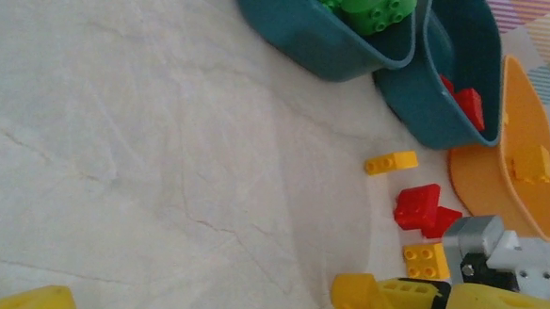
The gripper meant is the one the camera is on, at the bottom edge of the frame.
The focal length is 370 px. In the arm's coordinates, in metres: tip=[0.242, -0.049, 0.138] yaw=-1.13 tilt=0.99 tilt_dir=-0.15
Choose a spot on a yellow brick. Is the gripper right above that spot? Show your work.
Yellow brick: pixel (401, 159)
Going straight down, the gripper lands at: (100, 295)
Error right in the image ≈ 0.235 m
Error up in the image ≈ 0.109 m
Image right, in the arm's axes = (cos(yaw), sin(yaw)) = (cos(-1.13), sin(-1.13)) = (0.427, -0.904)
Image up, in the arm's axes = (-sin(yaw), cos(yaw)) = (0.904, 0.427)
Move = error right * image right + error up * image up = 0.235 * (0.427, -0.904) + 0.109 * (0.904, 0.427) = (0.199, -0.166) m
Goal = tip + move = (0.242, -0.049) + (0.199, -0.166) = (0.441, -0.215) m
Length of the move = sqrt(0.199^2 + (-0.166)^2) = 0.259 m
Lined up (within 0.02 m)? 0.259 >= 0.02, so no
